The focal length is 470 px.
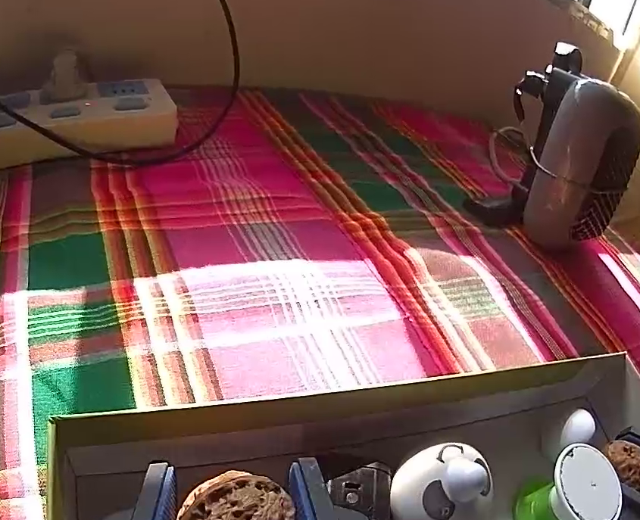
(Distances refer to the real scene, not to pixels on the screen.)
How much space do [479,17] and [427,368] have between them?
44.9cm

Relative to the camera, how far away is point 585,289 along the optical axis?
0.307 m

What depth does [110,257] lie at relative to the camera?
19.5 cm

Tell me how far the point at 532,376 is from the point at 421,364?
5.0 cm

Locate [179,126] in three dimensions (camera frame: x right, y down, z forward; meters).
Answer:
(-0.097, -0.100, 0.319)

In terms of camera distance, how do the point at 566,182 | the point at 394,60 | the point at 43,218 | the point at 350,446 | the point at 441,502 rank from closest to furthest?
the point at 441,502 < the point at 350,446 < the point at 43,218 < the point at 566,182 < the point at 394,60

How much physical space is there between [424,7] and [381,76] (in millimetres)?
94

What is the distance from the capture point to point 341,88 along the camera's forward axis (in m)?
0.468

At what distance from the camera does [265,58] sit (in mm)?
411

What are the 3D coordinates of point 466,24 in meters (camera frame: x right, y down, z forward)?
(0.174, -0.271, 0.466)

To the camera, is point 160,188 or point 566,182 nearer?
point 160,188

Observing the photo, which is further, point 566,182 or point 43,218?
point 566,182

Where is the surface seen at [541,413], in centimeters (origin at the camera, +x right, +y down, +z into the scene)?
(10.5, 6.4, 19.0)

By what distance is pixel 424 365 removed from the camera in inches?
7.70

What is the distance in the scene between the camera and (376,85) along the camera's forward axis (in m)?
0.480

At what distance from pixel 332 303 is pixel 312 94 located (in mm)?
298

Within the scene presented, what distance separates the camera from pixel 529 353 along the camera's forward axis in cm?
22.7

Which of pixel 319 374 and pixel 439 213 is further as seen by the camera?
pixel 439 213

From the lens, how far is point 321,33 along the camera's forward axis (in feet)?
1.366

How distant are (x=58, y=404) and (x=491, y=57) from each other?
56.6 cm

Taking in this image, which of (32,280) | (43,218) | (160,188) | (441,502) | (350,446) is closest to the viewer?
(441,502)

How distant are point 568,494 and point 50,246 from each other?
0.235 metres

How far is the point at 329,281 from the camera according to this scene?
221 mm
